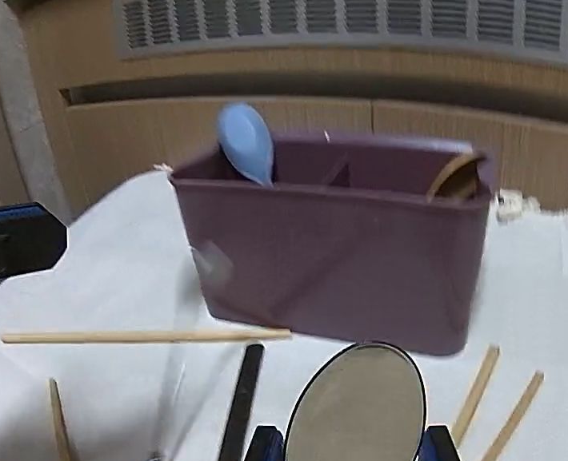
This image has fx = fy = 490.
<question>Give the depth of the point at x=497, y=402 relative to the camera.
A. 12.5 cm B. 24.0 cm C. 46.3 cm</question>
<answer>B</answer>
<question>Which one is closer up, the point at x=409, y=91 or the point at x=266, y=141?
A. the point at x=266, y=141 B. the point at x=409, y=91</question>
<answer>A</answer>
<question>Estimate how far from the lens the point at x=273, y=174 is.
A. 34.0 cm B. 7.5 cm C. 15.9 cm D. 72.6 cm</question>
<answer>A</answer>
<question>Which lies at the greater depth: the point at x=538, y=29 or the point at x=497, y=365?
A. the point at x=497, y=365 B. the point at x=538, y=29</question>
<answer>B</answer>
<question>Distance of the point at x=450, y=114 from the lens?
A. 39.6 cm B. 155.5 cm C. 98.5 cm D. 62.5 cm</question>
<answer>A</answer>
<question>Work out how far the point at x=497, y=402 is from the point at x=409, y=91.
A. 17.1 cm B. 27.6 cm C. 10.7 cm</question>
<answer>B</answer>
